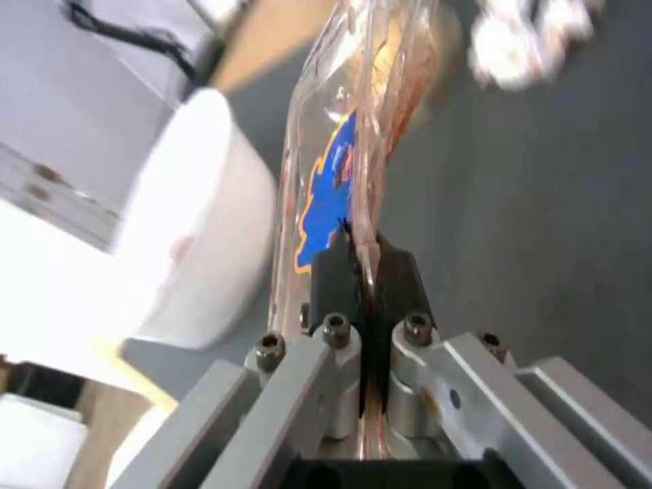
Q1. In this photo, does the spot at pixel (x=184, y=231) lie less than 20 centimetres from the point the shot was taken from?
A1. No

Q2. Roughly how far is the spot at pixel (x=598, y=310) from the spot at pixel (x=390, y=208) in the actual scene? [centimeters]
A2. About 15.5 centimetres

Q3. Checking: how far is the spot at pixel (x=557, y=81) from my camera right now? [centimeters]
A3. About 23.3 centimetres

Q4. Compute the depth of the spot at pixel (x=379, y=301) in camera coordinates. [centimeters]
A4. About 10.4 centimetres

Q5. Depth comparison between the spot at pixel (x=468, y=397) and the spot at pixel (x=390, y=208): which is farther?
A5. The spot at pixel (x=390, y=208)

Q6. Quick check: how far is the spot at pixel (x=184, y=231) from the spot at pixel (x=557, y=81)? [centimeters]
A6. About 42.5 centimetres

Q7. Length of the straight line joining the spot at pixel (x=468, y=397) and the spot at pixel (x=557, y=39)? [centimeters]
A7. About 25.5 centimetres

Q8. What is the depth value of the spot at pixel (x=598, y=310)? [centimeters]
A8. About 17.3 centimetres

